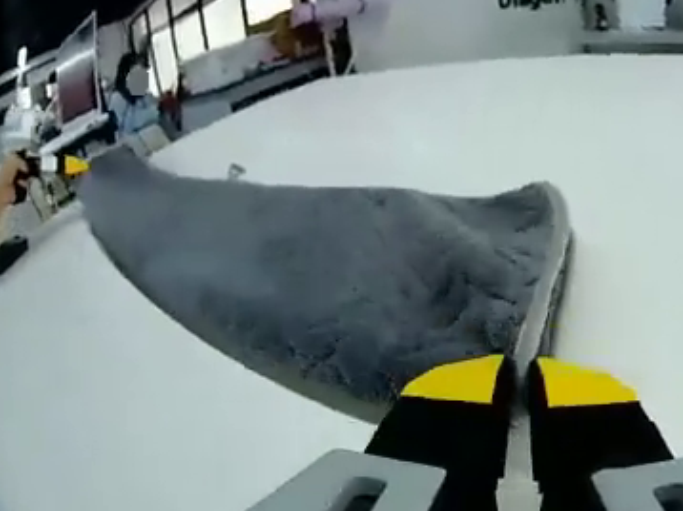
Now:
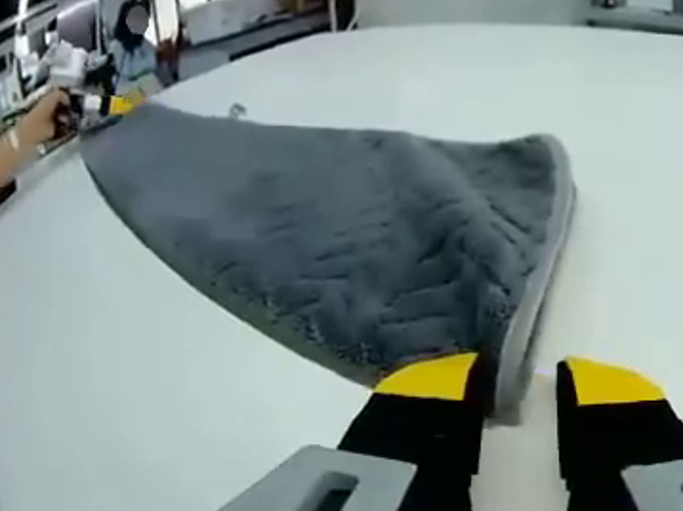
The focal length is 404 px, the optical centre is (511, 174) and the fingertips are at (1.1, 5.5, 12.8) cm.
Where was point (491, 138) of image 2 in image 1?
[488, 191]
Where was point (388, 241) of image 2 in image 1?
[399, 287]
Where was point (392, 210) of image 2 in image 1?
[400, 260]
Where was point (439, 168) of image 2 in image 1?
[442, 220]
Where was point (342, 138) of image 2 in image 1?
[345, 196]
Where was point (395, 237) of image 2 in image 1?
[406, 283]
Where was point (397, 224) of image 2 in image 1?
[406, 272]
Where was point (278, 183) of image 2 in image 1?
[286, 241]
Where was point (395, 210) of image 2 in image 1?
[403, 260]
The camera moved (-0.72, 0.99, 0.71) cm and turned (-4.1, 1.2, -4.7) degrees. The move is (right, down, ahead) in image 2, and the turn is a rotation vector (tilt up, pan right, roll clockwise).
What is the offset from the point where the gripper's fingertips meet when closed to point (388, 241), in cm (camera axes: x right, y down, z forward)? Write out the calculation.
Same point in image 1: (399, 287)
Lens distortion: too large to triangulate
Depth by eye: about 16.9 cm
Right of the camera: about -5.4 cm
Down from the camera: about 2.9 cm
From the fingertips = (right, down, depth) - fingertips = (-5.4, 2.9, 16.9) - (1.1, 5.5, 12.8) = (-6.5, -2.6, 4.1) cm
Between the fingers? no
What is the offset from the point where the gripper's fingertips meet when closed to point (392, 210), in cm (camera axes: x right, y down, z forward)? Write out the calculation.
Same point in image 1: (400, 260)
Lens distortion: too large to triangulate
Depth by eye: about 18.7 cm
Right of the camera: about -5.7 cm
Down from the camera: about 1.7 cm
From the fingertips = (right, down, depth) - fingertips = (-5.7, 1.7, 18.7) - (1.1, 5.5, 12.8) = (-6.8, -3.8, 5.9) cm
Between the fingers? no
